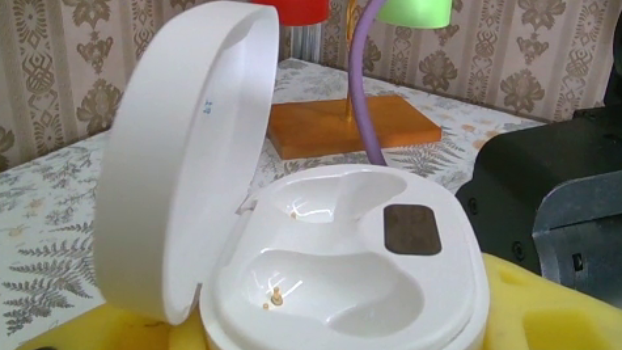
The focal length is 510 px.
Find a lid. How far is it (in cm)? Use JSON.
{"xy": [151, 270], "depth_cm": 5.6}
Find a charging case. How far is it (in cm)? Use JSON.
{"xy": [334, 282], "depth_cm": 6.8}
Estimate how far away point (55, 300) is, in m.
0.362
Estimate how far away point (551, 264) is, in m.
0.161
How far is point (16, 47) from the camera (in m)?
0.510
